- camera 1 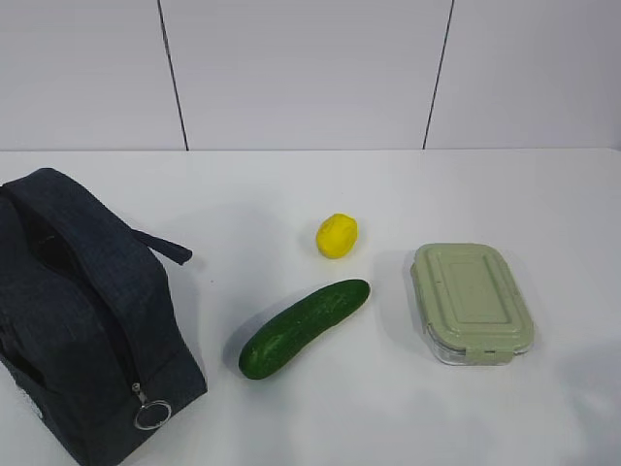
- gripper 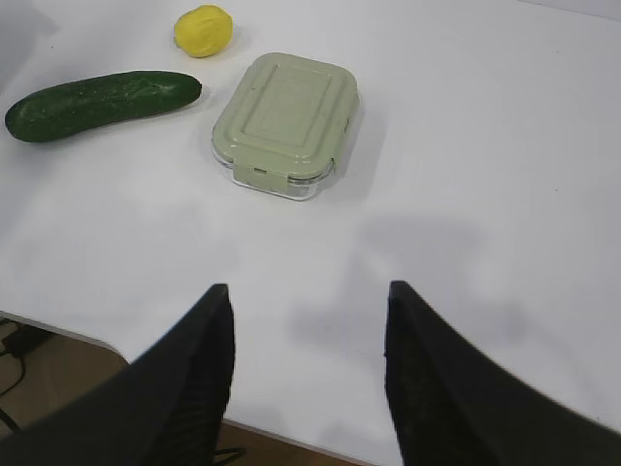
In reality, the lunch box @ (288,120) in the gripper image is 10.6 cm wide.
